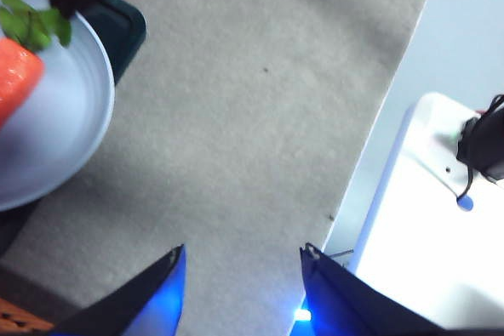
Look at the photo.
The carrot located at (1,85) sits eleven inches from the gripper's fingertips.
